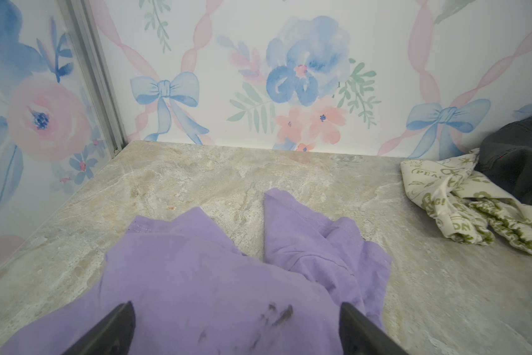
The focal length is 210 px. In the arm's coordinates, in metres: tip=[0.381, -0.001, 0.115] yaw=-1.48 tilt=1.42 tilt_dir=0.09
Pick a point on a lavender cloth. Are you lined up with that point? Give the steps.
Lavender cloth: pixel (232, 315)
Where the gripper would land if it went straight down: (232, 335)
Offset right in the image ~ 0.000 m
Offset up in the image ~ 0.010 m
Image right, in the arm's axes = (cos(yaw), sin(yaw)) = (cos(-1.48), sin(-1.48)) = (0.091, -0.996)
Image up, in the arm's axes = (-sin(yaw), cos(yaw)) = (0.996, 0.091)
Move = offset right * image right + offset up * image up = 0.000 * (0.091, -0.996) + 0.010 * (0.996, 0.091) = (0.010, 0.001) m
Goal = tip + move = (0.381, -0.001) + (0.010, 0.001) = (0.391, 0.000) m
Distance to move = sqrt(0.010**2 + 0.001**2) = 0.010 m
Lined up (within 0.02 m)? 0.010 < 0.02, so yes
